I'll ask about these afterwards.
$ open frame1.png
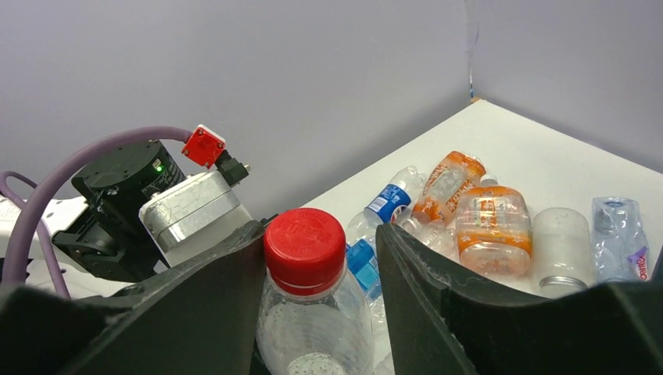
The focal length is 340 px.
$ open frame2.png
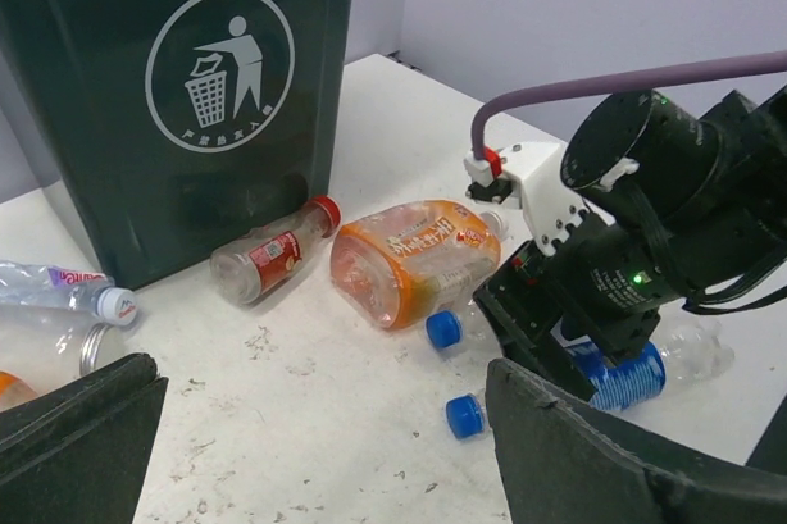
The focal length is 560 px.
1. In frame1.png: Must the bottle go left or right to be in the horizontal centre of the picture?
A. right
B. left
B
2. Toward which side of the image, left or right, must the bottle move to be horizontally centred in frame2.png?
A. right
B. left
A
